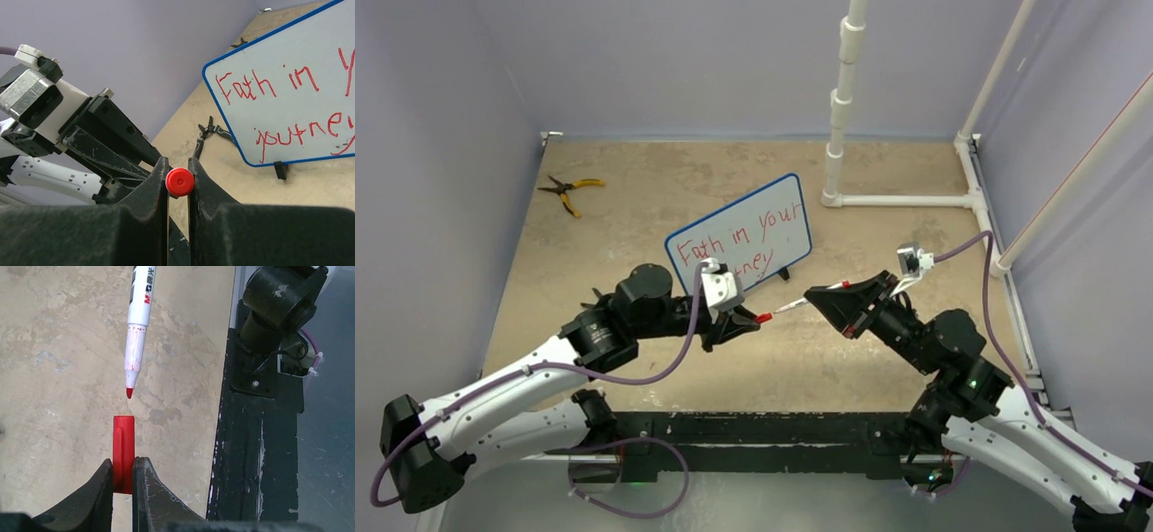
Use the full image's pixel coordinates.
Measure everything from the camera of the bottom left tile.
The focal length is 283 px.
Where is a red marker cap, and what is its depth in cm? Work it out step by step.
Pixel: (123, 446)
Endpoints: (123, 415), (123, 493)
Apparent size = 493 − 415 = 78 px
True size ≈ 3.7 cm
Depth = focal length × true size / apparent size = 283 × 3.7 / 78 = 13.4 cm
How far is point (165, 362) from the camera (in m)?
0.45
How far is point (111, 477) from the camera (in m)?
0.11
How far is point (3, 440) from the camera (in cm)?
37.2
